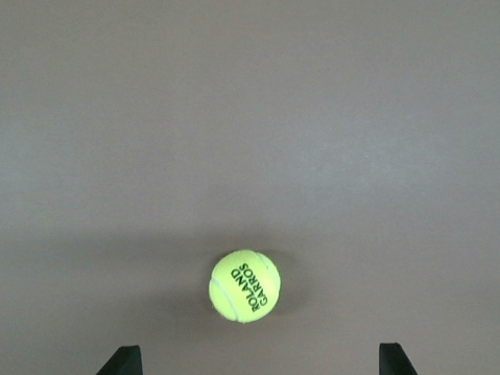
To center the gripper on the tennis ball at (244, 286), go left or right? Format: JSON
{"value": "left"}
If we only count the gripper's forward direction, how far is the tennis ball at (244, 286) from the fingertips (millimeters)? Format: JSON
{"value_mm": 197}
